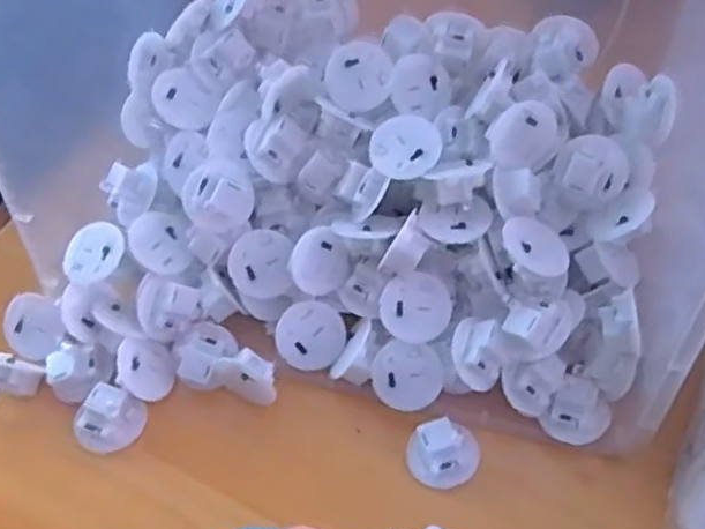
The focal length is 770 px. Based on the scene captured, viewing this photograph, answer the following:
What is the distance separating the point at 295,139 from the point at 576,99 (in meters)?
0.138

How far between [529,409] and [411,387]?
55mm

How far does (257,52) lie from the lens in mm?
401

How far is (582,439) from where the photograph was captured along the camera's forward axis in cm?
35.0

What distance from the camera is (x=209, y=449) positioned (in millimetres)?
374

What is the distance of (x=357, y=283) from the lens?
37.2 centimetres

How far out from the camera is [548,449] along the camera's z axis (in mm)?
360

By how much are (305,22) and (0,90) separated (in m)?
0.150

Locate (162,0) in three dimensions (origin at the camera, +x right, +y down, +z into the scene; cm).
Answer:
(-10.4, -14.4, 42.6)

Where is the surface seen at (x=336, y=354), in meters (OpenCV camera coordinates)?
(-0.008, 0.043, 0.373)

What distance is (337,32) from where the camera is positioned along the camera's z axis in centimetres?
39.5

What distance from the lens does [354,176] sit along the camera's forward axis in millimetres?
364

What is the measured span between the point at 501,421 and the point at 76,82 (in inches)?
10.86

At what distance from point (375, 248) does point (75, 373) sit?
0.509ft

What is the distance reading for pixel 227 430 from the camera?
1.253ft

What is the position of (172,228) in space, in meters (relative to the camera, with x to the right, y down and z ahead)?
(-0.090, -0.018, 0.393)

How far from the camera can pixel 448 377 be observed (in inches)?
13.94

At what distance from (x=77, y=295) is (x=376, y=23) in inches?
7.99

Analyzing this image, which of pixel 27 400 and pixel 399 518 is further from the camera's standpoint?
pixel 27 400

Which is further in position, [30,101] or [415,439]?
[30,101]
